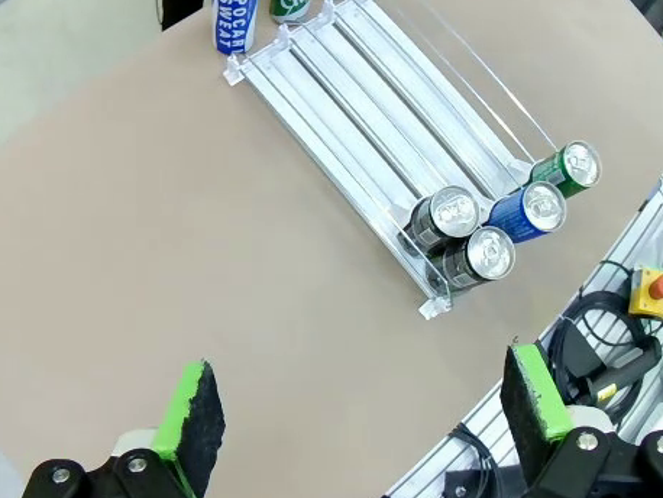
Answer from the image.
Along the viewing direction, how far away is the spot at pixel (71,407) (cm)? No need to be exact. 50 cm from the camera.
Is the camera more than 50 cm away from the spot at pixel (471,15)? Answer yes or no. yes
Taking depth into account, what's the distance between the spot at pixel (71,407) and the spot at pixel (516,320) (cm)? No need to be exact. 53 cm or so.
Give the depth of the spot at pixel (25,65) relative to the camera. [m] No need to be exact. 1.42 m, roughly.
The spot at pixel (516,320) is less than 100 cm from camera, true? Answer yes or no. yes
